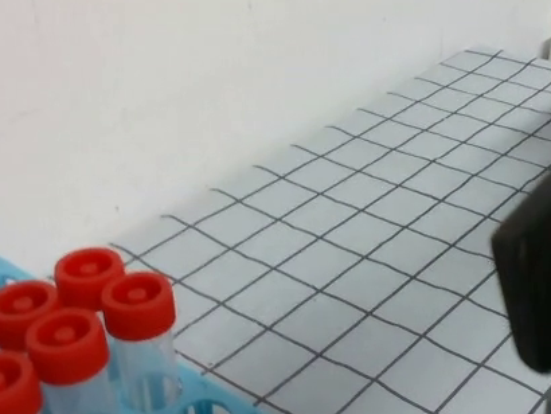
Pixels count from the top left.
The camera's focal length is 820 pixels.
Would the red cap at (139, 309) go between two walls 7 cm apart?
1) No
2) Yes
2
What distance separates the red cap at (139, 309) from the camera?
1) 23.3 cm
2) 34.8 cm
2
